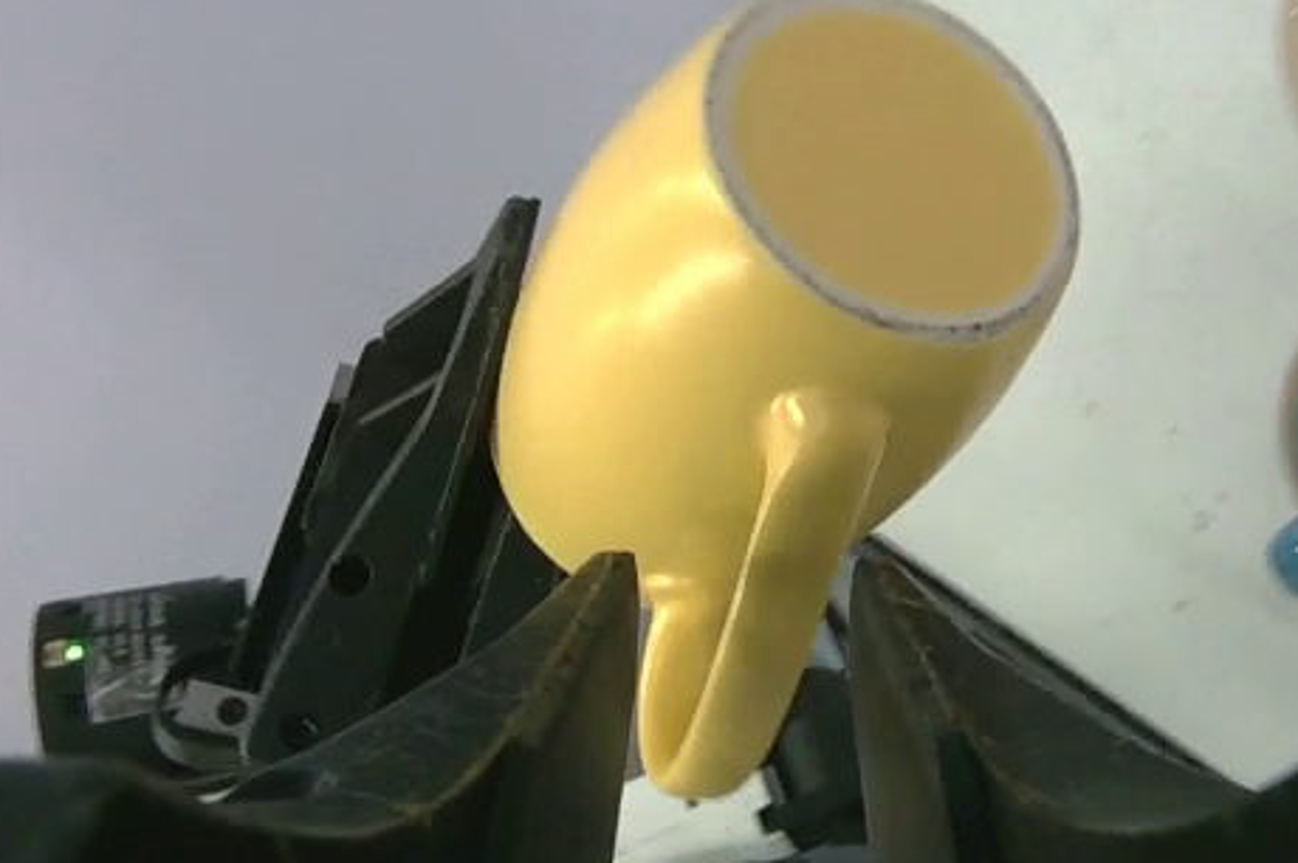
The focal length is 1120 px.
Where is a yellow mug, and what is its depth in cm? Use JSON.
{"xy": [805, 266], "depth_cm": 13.8}
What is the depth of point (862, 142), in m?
0.15
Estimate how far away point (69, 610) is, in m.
0.29
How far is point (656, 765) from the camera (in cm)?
18.8
